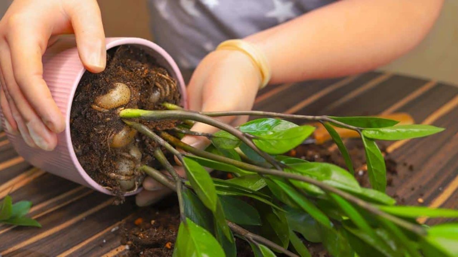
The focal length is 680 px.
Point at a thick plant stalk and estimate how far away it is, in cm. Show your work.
Pixel: (296, 178)
Edge pixels: (160, 134), (424, 231)
Size in pixels = √((424 - 160)² + (231 - 134)²) = 281 px
True size ≈ 20.0 cm
Distance = focal length · true size / size in pixels = 680 · 20.0 / 281 = 48.4 cm
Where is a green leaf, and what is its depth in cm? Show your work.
Pixel: (402, 131)
Edge pixels: (363, 133), (443, 129)
Size in pixels = √((443 - 363)² + (133 - 129)²) = 80 px
True size ≈ 6.3 cm
Distance = focal length · true size / size in pixels = 680 · 6.3 / 80 = 53.5 cm
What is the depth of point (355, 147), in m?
0.765
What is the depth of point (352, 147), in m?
0.772
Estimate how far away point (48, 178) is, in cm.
69.9
